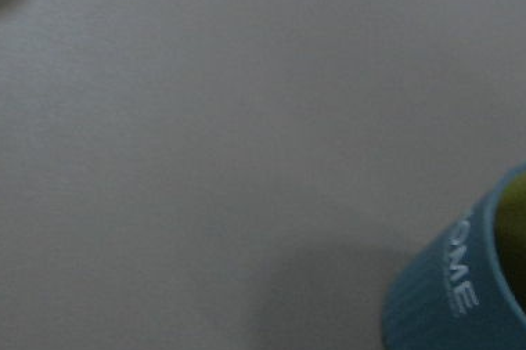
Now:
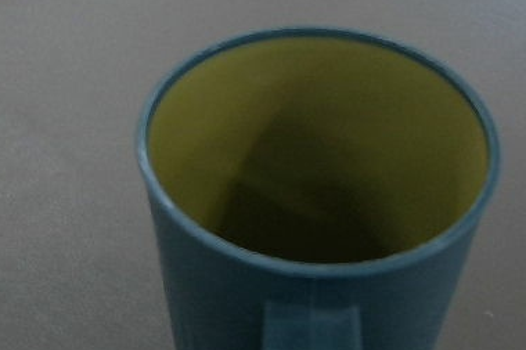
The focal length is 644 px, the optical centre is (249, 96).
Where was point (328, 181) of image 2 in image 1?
[522, 226]
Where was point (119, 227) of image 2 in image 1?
[330, 210]
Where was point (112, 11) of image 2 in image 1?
out of view
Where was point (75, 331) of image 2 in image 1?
[319, 296]
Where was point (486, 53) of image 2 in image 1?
out of view
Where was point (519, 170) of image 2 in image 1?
out of view
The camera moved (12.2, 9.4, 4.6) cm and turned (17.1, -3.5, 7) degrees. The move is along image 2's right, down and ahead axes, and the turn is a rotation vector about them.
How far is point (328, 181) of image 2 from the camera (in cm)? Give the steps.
In image 1: (522, 226)
Lens distortion: small
Without the rotation = (522, 226) rotated by (-17.1, 3.5, -7) degrees = (631, 409)
Disparity in x = 631 - 328 = 303 px
Pixels from centre = 631 - 249 = 382 px
Depth = (focal length * move right - pixels from centre * move ahead) / disparity = (644 * 12.2 - 382 * 4.6) / 303 = (7856.8 - 1757.2) / 303 = 6099.6 / 303 = 20.1 cm
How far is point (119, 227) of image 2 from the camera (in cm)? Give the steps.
In image 1: (330, 210)
Lens distortion: small
Without the rotation = (330, 210) rotated by (-17.1, 3.5, -7) degrees = (409, 413)
Disparity in x = 409 - 119 = 290 px
Pixels from centre = 409 - 249 = 160 px
Depth = (focal length * move right - pixels from centre * move ahead) / disparity = (644 * 12.2 - 160 * 4.6) / 290 = (7856.8 - 736) / 290 = 7120.8 / 290 = 24.6 cm
